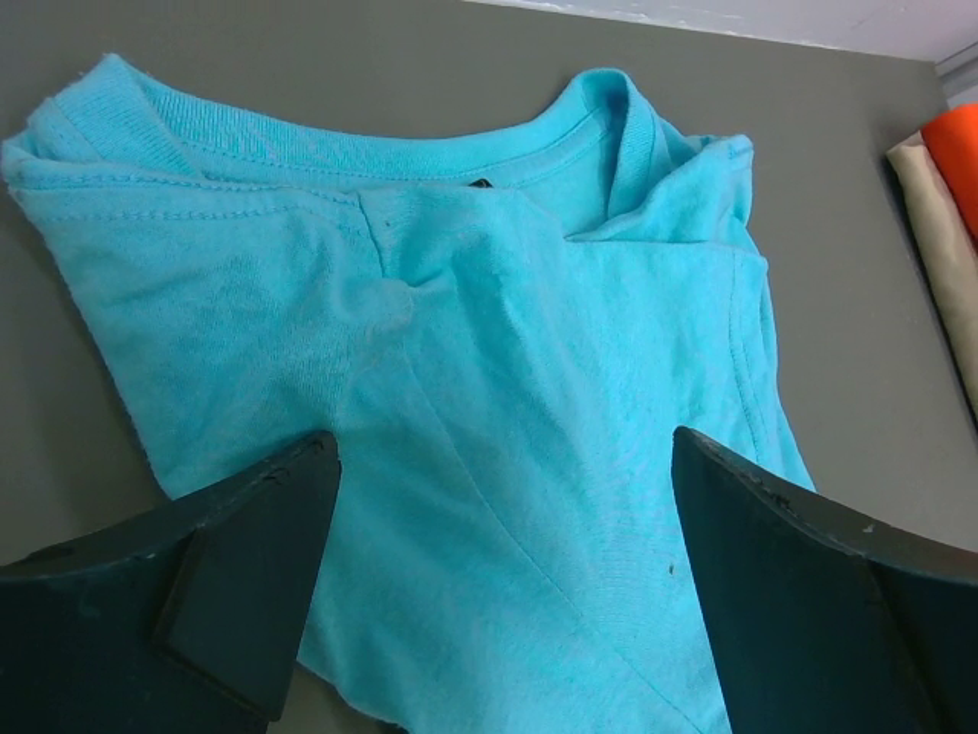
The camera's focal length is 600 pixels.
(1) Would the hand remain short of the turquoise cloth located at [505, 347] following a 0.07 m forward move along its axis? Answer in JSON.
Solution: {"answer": false}
